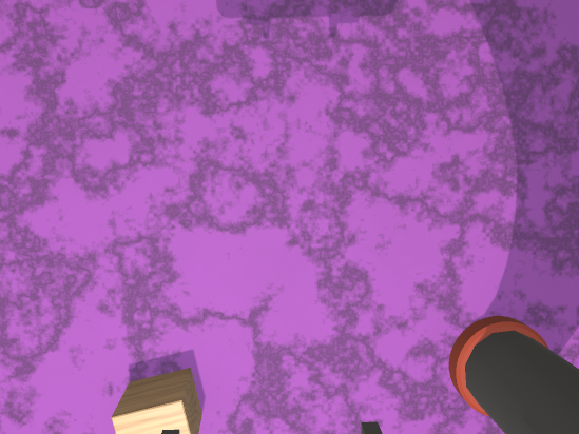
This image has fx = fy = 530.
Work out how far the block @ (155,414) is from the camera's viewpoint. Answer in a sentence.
The distance from the camera to the block @ (155,414) is 416mm.

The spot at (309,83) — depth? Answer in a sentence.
Relative to the camera, the spot at (309,83) sits at a depth of 459mm.

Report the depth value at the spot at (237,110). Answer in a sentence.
The depth of the spot at (237,110) is 457mm.

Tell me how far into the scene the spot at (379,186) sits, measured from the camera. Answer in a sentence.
Measured from the camera, the spot at (379,186) is 474mm away.

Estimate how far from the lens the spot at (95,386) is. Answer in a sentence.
The distance between the lens and the spot at (95,386) is 476mm.

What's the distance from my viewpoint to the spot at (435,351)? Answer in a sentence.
The depth of the spot at (435,351) is 497mm.

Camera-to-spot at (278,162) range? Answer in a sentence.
From where the picture was taken, the spot at (278,162) is about 465mm away.

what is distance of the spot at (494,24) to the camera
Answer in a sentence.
The distance from the camera to the spot at (494,24) is 465mm.

